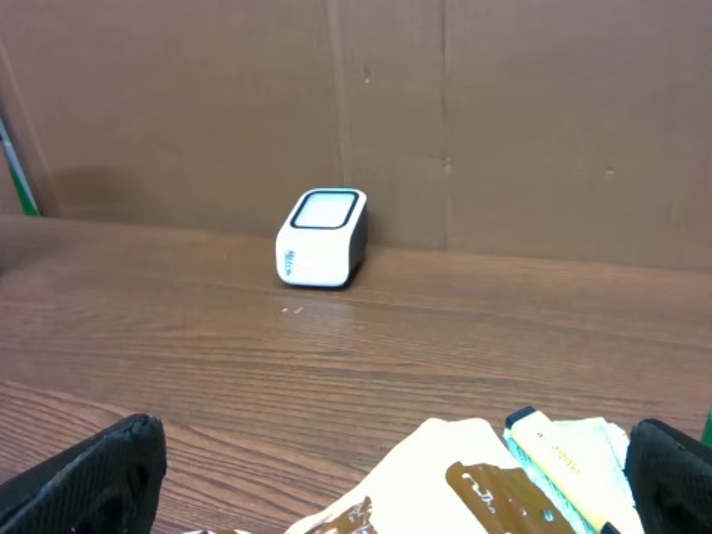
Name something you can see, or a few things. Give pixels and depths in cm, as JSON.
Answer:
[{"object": "cream bag", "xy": [500, 460], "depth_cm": 28.3}, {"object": "brown cardboard wall", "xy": [522, 119], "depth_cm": 53.8}]

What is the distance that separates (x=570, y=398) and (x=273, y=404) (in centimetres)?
23.7

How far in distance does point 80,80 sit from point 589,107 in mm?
772

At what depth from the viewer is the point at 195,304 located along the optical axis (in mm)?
569

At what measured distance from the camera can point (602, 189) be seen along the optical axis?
1.742 feet

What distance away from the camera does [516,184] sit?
1.877 feet

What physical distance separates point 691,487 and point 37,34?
3.320 feet

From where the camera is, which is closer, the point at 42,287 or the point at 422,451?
the point at 422,451

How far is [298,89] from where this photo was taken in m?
0.647

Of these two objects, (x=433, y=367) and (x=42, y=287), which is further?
(x=42, y=287)

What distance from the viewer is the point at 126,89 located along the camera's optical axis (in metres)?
0.778

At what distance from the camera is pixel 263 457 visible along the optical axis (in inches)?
13.63

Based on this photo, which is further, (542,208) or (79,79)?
(79,79)

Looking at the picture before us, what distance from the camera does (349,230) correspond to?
0.554m

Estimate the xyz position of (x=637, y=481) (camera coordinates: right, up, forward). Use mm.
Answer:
(54, -41, 87)

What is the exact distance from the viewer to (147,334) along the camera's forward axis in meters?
0.518

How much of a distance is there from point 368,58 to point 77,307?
0.454 meters

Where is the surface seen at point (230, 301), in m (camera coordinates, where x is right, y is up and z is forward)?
(-0.142, -0.040, 0.569)
